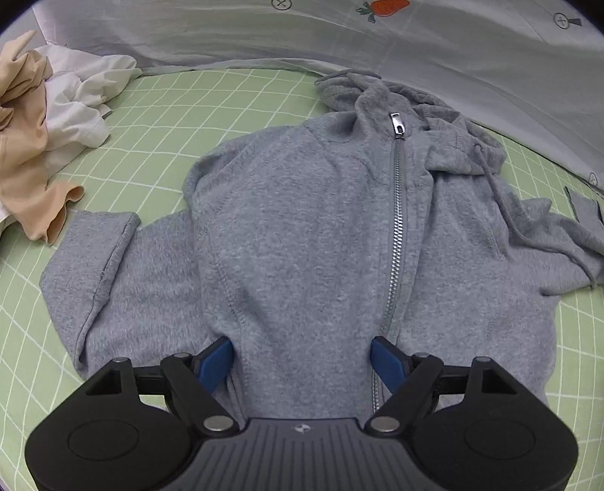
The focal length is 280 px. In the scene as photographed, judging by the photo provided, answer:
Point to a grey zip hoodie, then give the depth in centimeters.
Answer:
(302,227), 16.5 centimeters

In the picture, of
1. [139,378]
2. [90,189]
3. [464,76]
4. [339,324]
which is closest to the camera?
[139,378]

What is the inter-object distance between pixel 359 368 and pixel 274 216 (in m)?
0.100

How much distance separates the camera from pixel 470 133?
0.240 metres

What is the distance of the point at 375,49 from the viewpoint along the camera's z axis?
29.8 centimetres

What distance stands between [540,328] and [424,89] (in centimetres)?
35.7

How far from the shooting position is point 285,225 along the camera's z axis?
16.5cm

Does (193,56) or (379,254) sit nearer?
(379,254)

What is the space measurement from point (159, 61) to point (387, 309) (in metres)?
0.540

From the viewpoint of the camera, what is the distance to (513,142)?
0.982ft

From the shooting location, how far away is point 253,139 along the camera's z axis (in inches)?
8.38

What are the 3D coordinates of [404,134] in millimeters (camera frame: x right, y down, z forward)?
(84, -115, 197)

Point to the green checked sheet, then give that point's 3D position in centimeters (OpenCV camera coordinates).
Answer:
(170,113), at (-16.8, -20.8, 29.2)

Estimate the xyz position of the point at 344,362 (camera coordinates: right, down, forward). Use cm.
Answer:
(2.4, 4.7, 14.7)

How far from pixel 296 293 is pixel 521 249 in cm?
20.6

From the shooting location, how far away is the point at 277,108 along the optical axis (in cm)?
29.0

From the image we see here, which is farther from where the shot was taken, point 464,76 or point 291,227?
point 464,76

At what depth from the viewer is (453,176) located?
0.650ft

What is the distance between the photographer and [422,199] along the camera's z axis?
0.180 meters
